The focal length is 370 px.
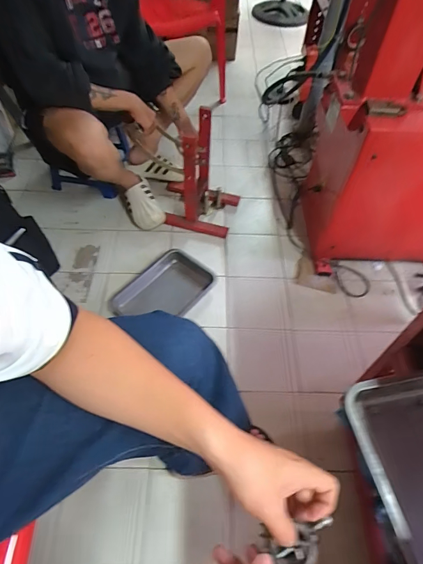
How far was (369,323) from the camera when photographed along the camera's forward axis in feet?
3.82

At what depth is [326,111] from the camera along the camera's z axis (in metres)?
1.26

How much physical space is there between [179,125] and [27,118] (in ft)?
1.53

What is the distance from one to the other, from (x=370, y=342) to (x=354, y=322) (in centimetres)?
7.7

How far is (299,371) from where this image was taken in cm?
110.6

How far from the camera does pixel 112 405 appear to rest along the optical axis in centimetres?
41.4

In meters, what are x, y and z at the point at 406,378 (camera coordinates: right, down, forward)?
(0.310, 0.153, 0.596)

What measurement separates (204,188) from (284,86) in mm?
585

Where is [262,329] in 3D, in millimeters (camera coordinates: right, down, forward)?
(157, 144, 1142)

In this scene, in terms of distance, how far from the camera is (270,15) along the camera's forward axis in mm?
2060

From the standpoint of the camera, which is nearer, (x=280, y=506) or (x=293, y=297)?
(x=280, y=506)

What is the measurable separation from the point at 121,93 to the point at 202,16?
0.66 metres

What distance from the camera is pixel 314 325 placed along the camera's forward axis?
116.5 centimetres

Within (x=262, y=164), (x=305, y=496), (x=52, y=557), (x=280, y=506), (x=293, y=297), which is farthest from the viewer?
(x=262, y=164)

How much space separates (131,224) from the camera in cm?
129.5

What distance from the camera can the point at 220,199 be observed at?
55.37 inches

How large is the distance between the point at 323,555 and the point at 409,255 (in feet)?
3.15

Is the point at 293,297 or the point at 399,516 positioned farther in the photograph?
the point at 293,297

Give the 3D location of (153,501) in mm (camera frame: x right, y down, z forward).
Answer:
(-135, 510, 871)

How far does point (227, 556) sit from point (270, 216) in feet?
3.85

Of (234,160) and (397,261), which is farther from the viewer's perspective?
(234,160)

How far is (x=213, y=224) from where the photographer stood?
1.33 metres

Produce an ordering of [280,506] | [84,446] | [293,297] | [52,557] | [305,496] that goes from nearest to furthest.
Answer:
[280,506] < [305,496] < [84,446] < [52,557] < [293,297]
